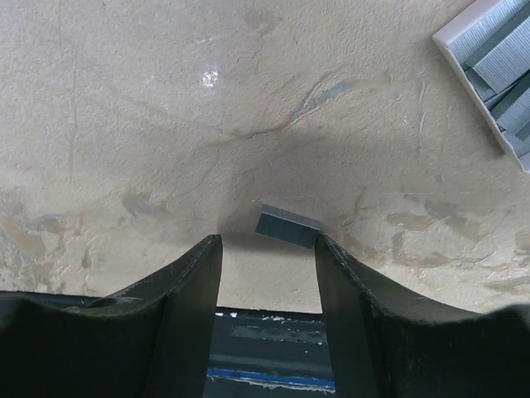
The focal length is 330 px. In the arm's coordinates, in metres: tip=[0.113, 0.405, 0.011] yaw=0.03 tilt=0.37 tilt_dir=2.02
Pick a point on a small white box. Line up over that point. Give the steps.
Small white box: at (475, 16)
Spot straight below the gripper: (269, 238)
Error right in the picture ≈ 0.059 m
Error up in the picture ≈ 0.090 m
Picture right, in the arm's axes = (cos(yaw), sin(yaw)) = (cos(0.03), sin(0.03)) = (1.000, 0.030)
Picture up, in the arm's axes = (-sin(yaw), cos(yaw)) = (-0.030, 1.000)
Move = error right · picture right + error up · picture up = 0.059 · (1.000, 0.030) + 0.090 · (-0.030, 1.000) = (0.056, 0.092) m
Target = tip + move = (0.113, 0.405) + (0.056, 0.092) = (0.169, 0.497) m
Distance to move = √(0.056² + 0.092²) = 0.108 m
Lined up before moving (within 0.02 m)? 0.108 ≥ 0.02, so no
